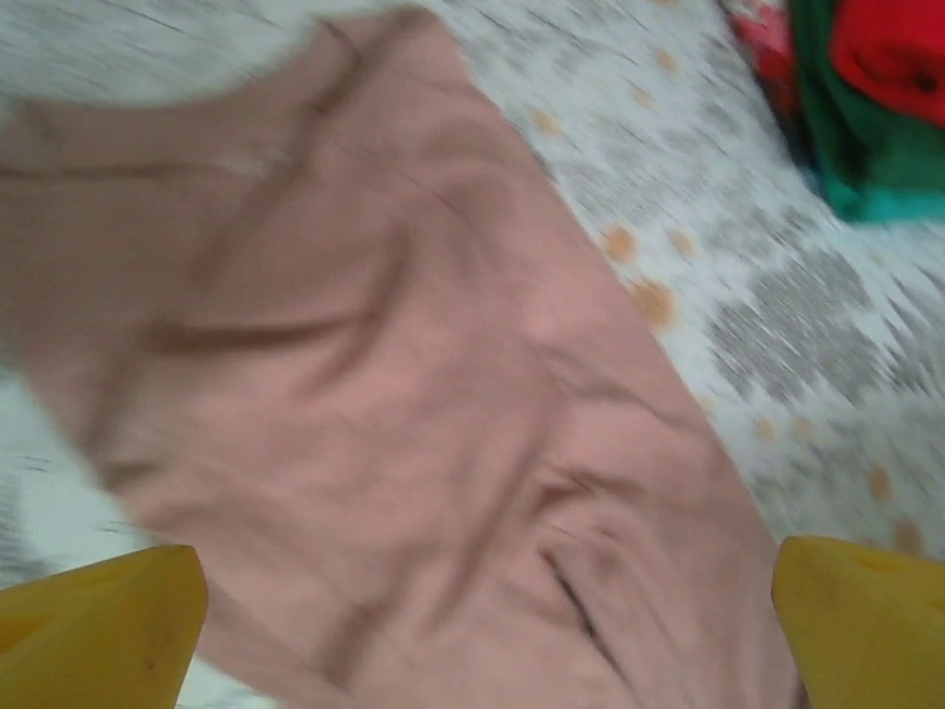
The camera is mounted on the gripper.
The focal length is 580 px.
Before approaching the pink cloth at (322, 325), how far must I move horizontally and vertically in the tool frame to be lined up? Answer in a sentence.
The in-plane displacement from the gripper axis to the pink cloth at (322, 325) amounts to 7 centimetres to the left and 3 centimetres down.
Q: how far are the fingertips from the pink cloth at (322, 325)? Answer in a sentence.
The pink cloth at (322, 325) lies roughly 18 centimetres from the fingertips.
